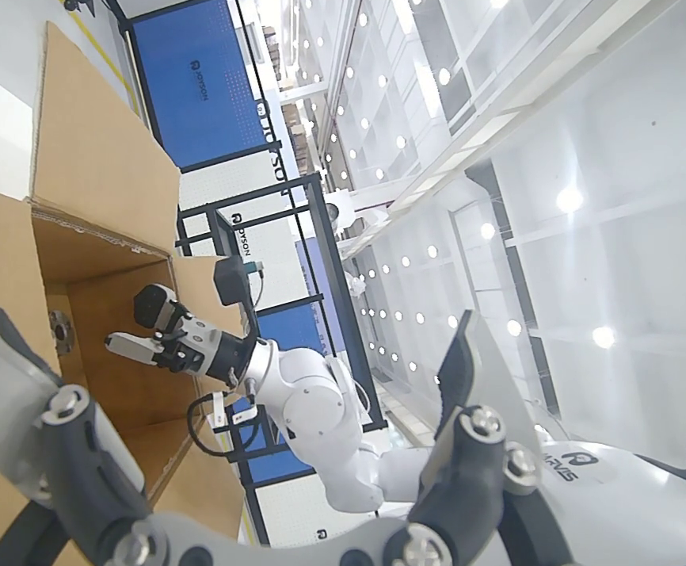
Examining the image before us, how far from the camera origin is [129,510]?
0.063 metres

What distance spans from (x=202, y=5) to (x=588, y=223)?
4572 millimetres

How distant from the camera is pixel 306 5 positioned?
5.340 metres

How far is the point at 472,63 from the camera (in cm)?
487.8

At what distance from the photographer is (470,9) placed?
183.62 inches

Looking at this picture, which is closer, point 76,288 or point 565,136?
point 76,288

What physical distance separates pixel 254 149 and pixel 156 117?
972 mm

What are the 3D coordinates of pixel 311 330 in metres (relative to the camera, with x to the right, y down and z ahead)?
(-0.280, 0.424, 3.409)

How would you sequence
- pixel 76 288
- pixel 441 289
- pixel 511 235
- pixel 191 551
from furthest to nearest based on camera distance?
1. pixel 441 289
2. pixel 511 235
3. pixel 76 288
4. pixel 191 551

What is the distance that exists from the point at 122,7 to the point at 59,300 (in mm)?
3953

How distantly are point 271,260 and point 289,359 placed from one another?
9.820 feet

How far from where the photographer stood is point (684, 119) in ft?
12.472

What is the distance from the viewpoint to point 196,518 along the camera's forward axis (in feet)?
1.066

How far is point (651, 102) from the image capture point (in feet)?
13.060

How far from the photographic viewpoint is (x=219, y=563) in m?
0.055

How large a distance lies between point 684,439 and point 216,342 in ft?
17.620

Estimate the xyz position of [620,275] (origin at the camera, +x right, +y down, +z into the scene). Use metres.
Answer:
(2.922, -0.076, 4.413)

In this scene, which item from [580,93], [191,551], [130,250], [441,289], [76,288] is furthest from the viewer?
[441,289]

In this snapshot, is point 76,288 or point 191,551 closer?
point 191,551

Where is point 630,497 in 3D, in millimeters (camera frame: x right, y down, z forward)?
(277, 205, 383)

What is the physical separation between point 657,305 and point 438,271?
2.763 metres

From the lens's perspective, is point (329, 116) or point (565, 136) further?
point (329, 116)

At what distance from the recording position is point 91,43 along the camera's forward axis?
7.942 feet
